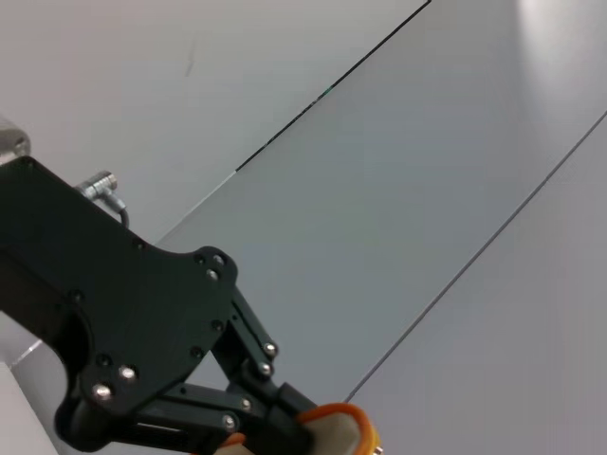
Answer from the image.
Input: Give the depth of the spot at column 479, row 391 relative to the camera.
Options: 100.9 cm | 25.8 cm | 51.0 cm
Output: 51.0 cm
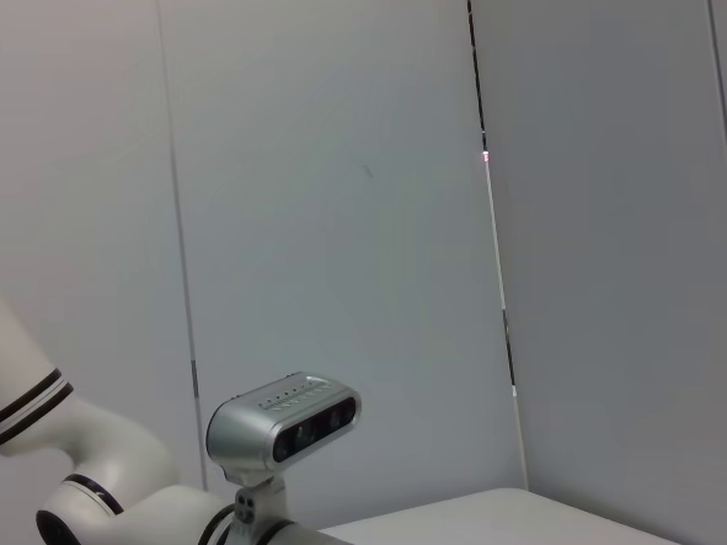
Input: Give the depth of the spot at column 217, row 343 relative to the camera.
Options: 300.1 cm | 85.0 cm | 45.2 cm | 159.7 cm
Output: 85.0 cm
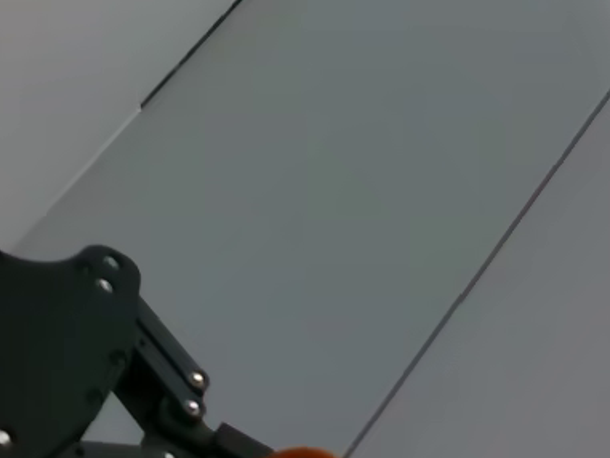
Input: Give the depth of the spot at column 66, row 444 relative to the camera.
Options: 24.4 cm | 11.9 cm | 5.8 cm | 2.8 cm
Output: 24.4 cm
